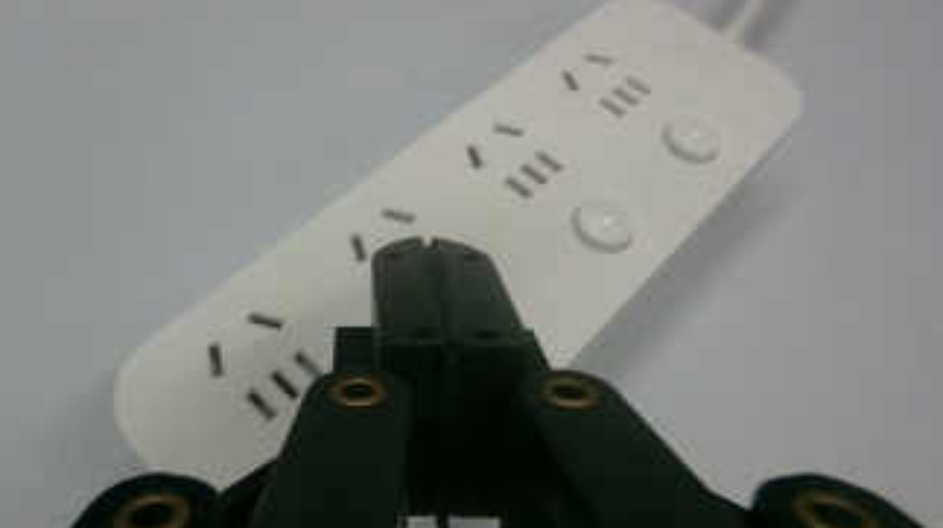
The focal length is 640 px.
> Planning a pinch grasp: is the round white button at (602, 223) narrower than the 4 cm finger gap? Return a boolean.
True
